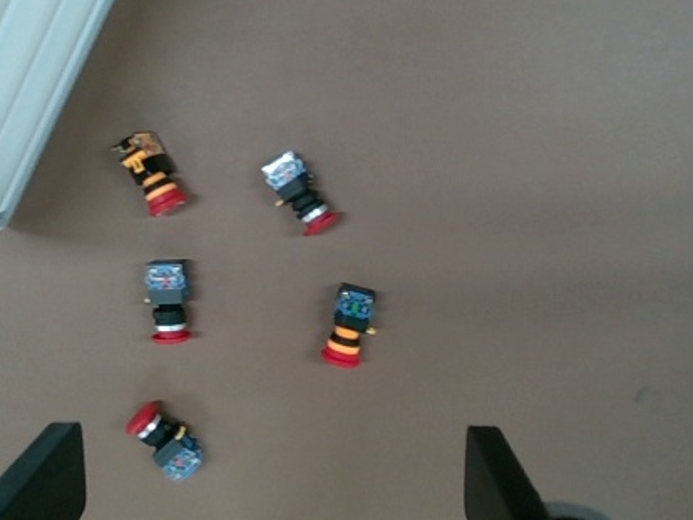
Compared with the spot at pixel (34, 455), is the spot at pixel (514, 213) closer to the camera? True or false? False.
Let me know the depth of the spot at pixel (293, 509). 68.1 cm.
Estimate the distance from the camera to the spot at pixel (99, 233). 61.9 cm.
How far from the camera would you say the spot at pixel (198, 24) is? 58.6 cm.
